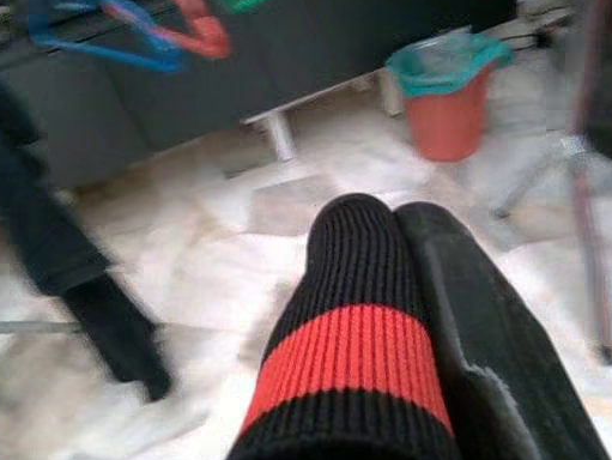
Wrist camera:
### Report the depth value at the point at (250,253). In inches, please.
It's roughly 48.6 inches from the lens.

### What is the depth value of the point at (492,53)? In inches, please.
I'd estimate 45.4 inches.

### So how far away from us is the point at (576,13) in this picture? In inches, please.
Looks like 24.9 inches.

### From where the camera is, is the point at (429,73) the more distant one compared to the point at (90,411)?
yes

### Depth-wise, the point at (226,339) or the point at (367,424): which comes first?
The closer one is the point at (367,424).

